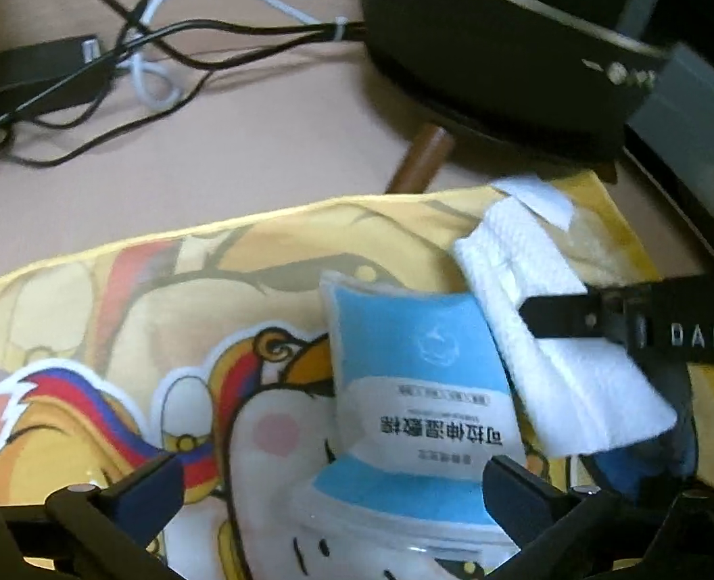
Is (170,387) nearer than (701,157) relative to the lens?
Yes

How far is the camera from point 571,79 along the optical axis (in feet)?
0.733

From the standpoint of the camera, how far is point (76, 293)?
0.222m

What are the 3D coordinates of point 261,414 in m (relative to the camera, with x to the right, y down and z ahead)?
(-0.040, 0.052, 0.205)

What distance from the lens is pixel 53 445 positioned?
176 millimetres

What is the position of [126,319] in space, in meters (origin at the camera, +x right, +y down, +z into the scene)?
(-0.107, 0.012, 0.219)

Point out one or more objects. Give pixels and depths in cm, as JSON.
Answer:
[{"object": "towel", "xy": [579, 398], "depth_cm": 19.2}, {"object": "yellow cartoon-print cloth", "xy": [74, 296], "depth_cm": 22.0}, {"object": "desk", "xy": [263, 135], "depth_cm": 32.3}, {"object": "blue-and-white wipes pack", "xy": [418, 391], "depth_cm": 18.3}]

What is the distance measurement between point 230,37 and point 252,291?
256 mm

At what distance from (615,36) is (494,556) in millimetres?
243

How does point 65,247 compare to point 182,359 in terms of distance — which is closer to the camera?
point 182,359

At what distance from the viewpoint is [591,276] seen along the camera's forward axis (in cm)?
29.5

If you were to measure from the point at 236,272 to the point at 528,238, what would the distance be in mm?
140

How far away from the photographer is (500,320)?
0.679ft

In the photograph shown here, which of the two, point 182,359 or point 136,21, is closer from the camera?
point 182,359

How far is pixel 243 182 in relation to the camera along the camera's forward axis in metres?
0.292

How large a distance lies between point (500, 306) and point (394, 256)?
7.6 centimetres

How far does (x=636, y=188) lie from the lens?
0.382 metres

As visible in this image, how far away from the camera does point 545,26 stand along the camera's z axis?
0.202m
